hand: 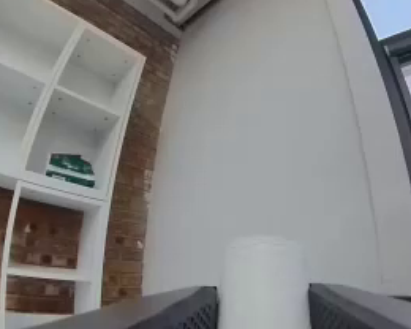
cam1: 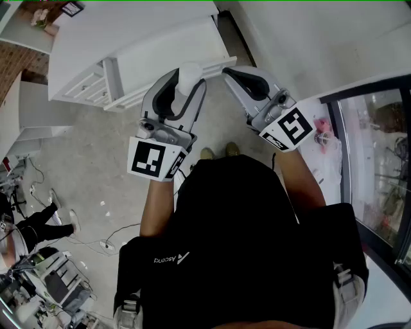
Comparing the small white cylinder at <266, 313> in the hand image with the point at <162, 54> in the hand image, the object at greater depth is the point at <162, 54> in the hand image.
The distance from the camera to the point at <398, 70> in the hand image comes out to 717 mm.
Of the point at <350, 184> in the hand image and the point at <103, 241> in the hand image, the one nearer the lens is the point at <350, 184> in the hand image.
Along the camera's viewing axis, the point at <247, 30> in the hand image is 1137 mm out.
